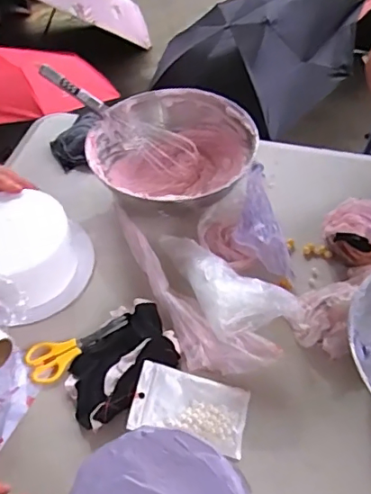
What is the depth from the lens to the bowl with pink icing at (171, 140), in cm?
78.5
